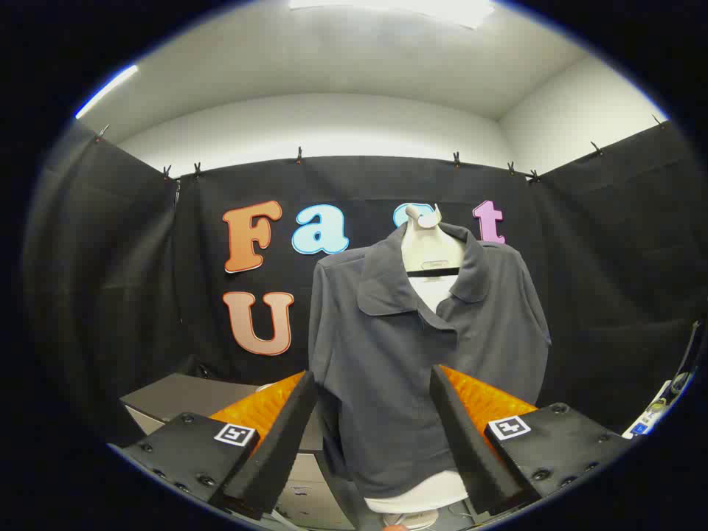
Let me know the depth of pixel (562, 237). 95.2 cm
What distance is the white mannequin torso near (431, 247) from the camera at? 41.9 cm
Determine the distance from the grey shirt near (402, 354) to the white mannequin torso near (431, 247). 22.0 cm
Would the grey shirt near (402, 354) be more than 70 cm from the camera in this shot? no
